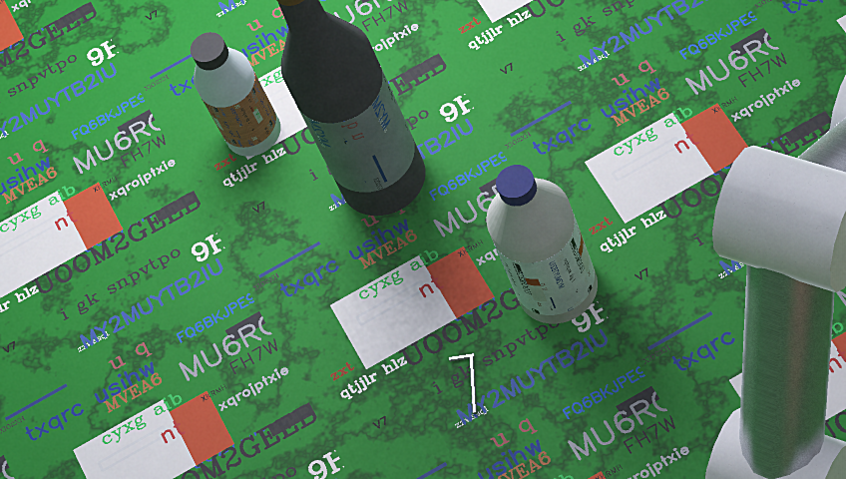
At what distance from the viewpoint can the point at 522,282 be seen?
84.87 inches

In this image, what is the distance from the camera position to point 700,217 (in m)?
2.224

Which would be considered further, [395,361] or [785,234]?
[395,361]

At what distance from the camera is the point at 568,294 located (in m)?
2.171

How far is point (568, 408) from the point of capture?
7.100 ft

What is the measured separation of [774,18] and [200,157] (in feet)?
1.696

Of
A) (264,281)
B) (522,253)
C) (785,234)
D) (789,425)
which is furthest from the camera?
(264,281)

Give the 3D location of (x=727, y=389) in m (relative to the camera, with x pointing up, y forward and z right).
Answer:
(-0.120, 2.139, 0.243)

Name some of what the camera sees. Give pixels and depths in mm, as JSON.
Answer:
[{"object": "bottle", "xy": [233, 96], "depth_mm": 2285}]

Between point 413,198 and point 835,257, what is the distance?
625 mm

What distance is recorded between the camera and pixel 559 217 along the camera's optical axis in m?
2.104

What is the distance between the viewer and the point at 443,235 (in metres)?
2.274

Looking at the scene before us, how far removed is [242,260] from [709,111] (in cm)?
41.9

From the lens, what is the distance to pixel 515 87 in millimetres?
2332

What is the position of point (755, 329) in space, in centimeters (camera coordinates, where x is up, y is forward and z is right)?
(-6.1, 181.7, 22.5)

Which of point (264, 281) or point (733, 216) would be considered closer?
point (733, 216)

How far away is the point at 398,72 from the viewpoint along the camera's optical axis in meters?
2.370

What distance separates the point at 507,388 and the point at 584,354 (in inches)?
2.69
